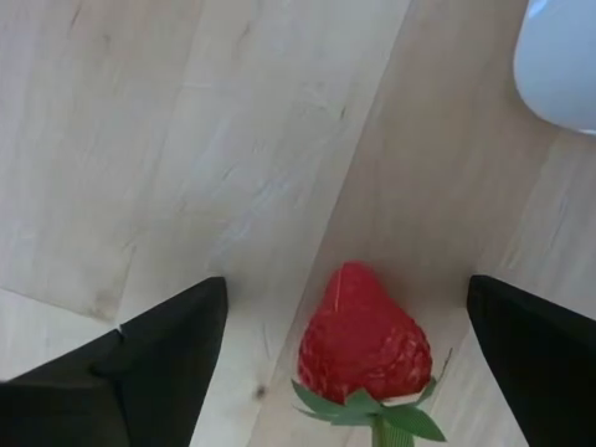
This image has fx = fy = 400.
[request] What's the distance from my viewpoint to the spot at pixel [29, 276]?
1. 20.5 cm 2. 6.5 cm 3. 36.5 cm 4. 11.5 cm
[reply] 4. 11.5 cm
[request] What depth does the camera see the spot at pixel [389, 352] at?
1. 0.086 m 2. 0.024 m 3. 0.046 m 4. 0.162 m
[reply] 1. 0.086 m
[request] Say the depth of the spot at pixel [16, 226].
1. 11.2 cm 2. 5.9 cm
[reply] 1. 11.2 cm
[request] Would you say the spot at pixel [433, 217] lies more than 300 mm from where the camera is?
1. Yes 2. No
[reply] 2. No
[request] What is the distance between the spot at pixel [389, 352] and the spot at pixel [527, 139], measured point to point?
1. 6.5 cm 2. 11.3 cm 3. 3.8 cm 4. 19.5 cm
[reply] 1. 6.5 cm
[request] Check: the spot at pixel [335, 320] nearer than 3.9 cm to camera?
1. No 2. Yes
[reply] 1. No
